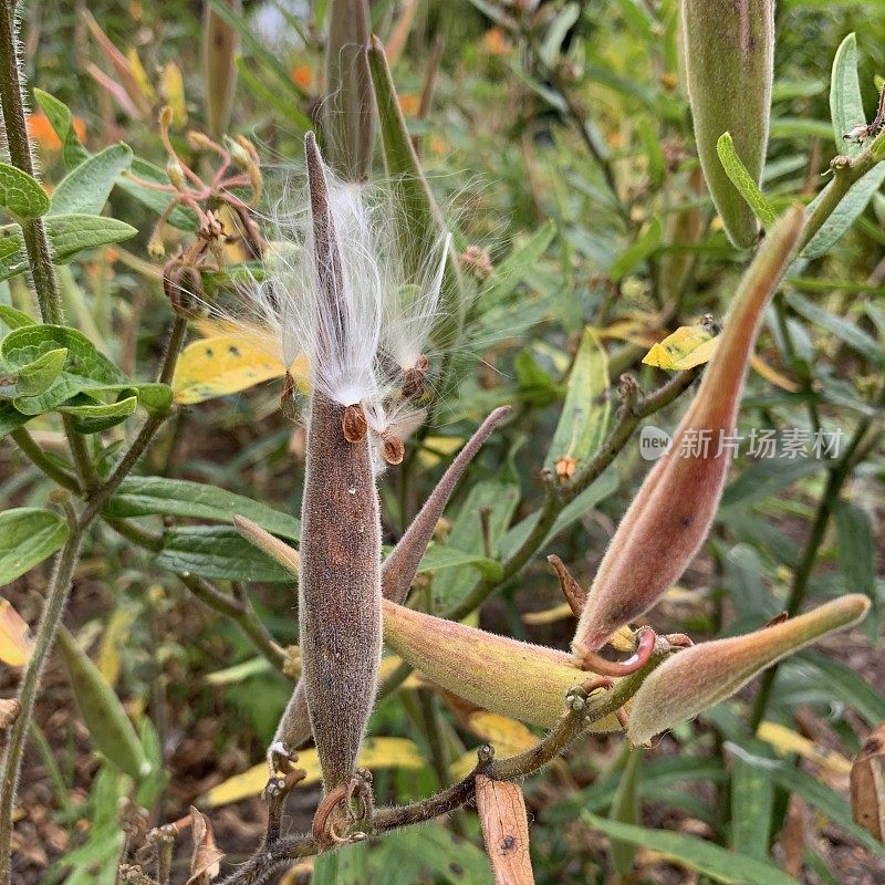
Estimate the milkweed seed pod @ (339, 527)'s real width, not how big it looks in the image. 0.5 inches
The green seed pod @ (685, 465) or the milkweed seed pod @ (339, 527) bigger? The milkweed seed pod
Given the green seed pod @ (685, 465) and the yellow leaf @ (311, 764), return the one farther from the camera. The yellow leaf
